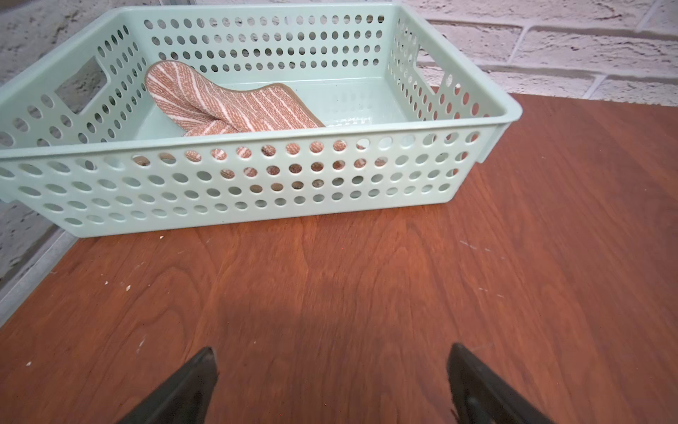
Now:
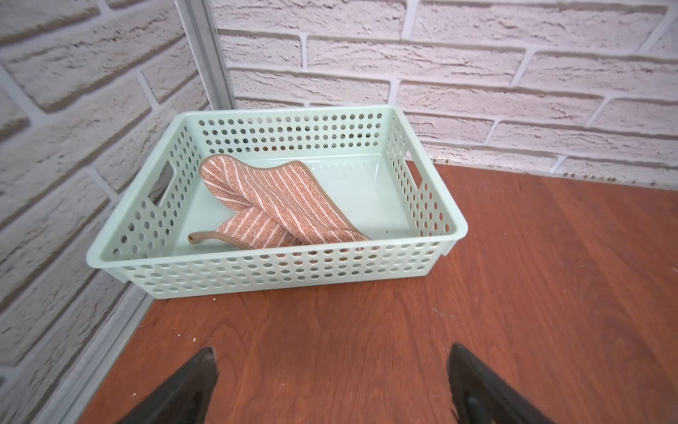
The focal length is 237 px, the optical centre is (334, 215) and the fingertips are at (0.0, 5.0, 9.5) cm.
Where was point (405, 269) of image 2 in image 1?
[424, 190]
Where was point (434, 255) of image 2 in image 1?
[467, 163]
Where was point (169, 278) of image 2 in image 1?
[80, 197]
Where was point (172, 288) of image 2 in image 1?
[92, 217]
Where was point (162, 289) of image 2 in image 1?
[78, 219]
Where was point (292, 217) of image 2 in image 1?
[267, 127]
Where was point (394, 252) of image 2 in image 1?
[413, 154]
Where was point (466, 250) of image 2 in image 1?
[497, 175]
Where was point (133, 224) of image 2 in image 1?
[25, 122]
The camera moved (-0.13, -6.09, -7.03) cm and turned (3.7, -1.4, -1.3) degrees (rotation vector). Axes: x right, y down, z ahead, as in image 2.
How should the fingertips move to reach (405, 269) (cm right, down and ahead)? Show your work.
In image 1: (424, 190)
Lens distortion: small, but non-square pixels can throw off triangulation
Estimated depth: about 25.9 cm
Right of the camera: about 7.8 cm
Down from the camera: about 5.6 cm
Offset = (right, down, depth) - fingertips = (7.8, 5.6, 25.9) - (0.0, 5.0, 9.5) = (7.8, 0.6, 16.4) cm
Would the fingertips close on that exact spot? no
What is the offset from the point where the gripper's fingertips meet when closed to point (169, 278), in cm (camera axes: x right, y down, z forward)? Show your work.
In image 1: (80, 197)
Lens distortion: small
Without the rotation = (80, 197) rotated by (-3.7, 1.4, 1.3) degrees = (93, 207)
Disparity in x = 93 - 169 = -76 px
Pixels from centre = 93 - 334 = -241 px
Depth = (focal length * move right - pixels from centre * move ahead) / disparity = (237 * (-0.13) - (-241) * (-7.03)) / (-76) = (-30.81 - 1694.23) / (-76) = -1725.04 / (-76) = 22.7 cm
Right of the camera: about -15.9 cm
Down from the camera: about 5.7 cm
Offset = (right, down, depth) - fingertips = (-15.9, 5.7, 22.7) - (0.0, 5.0, 9.5) = (-15.9, 0.7, 13.2) cm
Would the fingertips close on that exact spot? no
